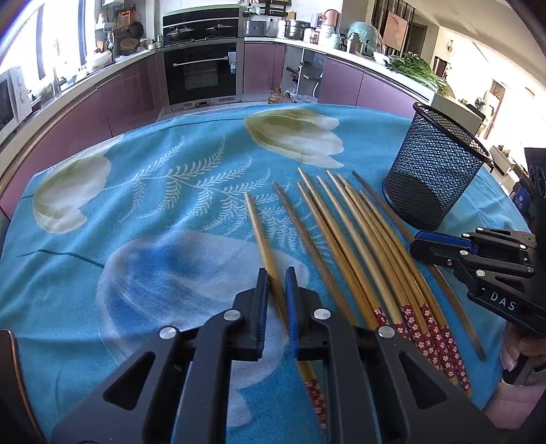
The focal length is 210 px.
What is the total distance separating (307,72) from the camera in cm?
136.4

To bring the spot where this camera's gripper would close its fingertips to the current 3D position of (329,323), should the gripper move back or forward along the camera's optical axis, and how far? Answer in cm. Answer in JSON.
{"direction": "back", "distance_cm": 5.9}

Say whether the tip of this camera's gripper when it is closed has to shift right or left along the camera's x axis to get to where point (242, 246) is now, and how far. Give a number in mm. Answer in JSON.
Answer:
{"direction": "left", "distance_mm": 22}

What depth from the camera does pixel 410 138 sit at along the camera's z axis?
147 millimetres

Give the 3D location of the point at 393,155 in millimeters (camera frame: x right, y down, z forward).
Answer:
(163, -90, 246)

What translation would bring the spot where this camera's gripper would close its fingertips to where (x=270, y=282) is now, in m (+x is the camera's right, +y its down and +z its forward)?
(-0.003, 0.004, -0.004)

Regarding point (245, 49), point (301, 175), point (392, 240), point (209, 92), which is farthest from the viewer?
point (209, 92)

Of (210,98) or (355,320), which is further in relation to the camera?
(210,98)

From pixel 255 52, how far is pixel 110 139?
218.6cm

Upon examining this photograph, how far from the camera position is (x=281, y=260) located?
0.456ft

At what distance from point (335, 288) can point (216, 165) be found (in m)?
0.154

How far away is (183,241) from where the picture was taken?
13.9 cm

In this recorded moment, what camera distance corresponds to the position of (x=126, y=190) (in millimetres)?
161

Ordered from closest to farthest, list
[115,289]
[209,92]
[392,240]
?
[115,289] → [392,240] → [209,92]

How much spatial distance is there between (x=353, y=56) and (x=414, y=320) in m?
1.176

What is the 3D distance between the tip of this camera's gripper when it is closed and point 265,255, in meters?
0.016

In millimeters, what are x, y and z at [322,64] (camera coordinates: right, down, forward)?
(335, -1098, 1149)

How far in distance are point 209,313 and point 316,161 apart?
177 mm

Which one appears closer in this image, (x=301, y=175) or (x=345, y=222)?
(x=345, y=222)

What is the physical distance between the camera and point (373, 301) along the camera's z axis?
0.394ft

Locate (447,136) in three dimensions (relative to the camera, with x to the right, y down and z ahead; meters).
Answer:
(0.125, -0.061, 0.105)

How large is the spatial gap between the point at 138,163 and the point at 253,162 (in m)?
0.125

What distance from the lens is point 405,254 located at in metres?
0.146

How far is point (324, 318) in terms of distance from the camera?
74mm

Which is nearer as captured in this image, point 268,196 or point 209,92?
point 268,196

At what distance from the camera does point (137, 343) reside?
90 millimetres

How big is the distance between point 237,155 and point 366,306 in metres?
0.180
